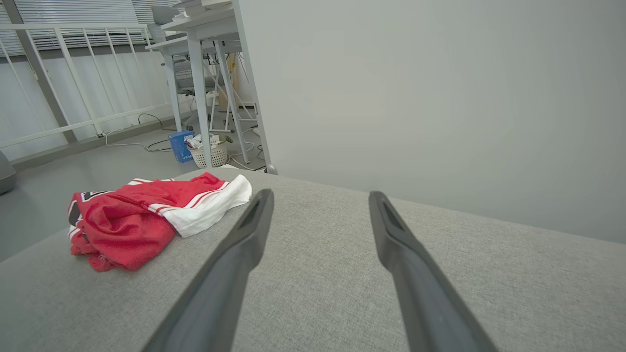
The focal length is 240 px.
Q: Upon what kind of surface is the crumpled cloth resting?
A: The crumpled cloth is resting on a flat grey surface that appears to be covered in fabric.
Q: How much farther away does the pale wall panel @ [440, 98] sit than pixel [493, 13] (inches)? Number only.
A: 3.7
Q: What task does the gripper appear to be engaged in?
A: The gripper appears to be approaching a crumpled piece of fabric, possibly in order to pick it up or fold it.
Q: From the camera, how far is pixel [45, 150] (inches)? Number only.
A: 81.7
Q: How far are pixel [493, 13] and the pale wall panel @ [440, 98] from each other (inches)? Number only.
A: 5.7
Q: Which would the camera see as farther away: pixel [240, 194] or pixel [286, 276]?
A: pixel [240, 194]
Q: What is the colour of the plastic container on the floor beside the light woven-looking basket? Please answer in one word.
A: Blue
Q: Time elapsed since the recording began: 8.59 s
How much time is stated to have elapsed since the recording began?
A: 8.59 seconds
